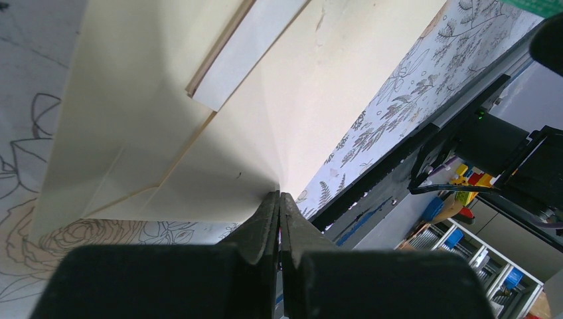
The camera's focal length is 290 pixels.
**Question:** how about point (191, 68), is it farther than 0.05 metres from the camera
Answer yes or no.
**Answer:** yes

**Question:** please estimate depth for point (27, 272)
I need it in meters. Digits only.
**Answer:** 0.082

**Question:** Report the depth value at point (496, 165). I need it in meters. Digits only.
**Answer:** 0.326

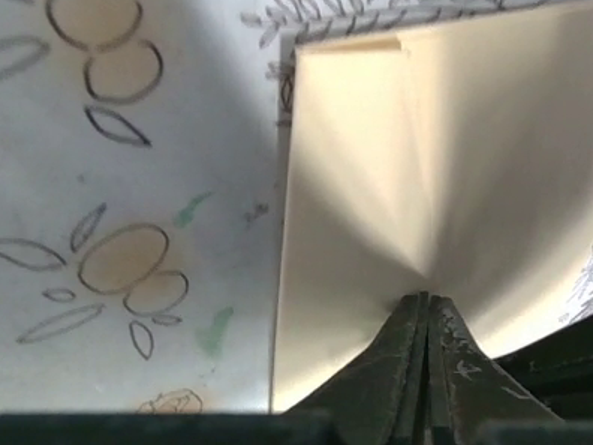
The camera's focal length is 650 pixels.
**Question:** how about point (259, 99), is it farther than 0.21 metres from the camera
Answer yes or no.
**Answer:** no

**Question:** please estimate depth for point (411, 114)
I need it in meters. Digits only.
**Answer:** 0.110

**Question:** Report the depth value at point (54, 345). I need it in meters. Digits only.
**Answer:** 0.102

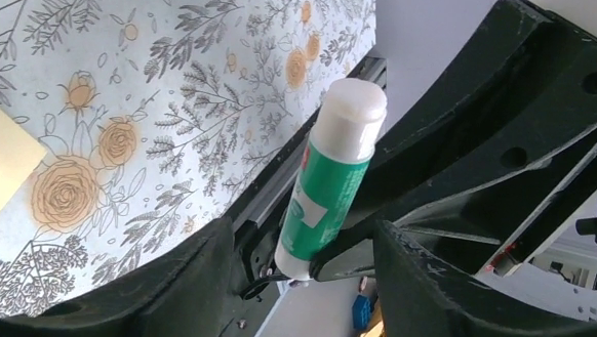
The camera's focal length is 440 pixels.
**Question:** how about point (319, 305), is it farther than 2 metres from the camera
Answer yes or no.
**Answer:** no

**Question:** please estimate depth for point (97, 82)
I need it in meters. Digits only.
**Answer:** 0.243

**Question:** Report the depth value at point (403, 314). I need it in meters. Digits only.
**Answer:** 0.083

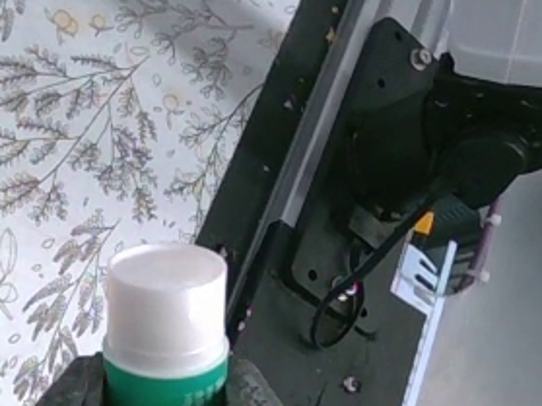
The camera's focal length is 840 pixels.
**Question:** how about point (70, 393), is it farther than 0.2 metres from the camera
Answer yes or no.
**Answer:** no

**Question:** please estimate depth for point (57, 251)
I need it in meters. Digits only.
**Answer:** 0.381

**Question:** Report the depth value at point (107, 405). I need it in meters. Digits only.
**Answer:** 0.126

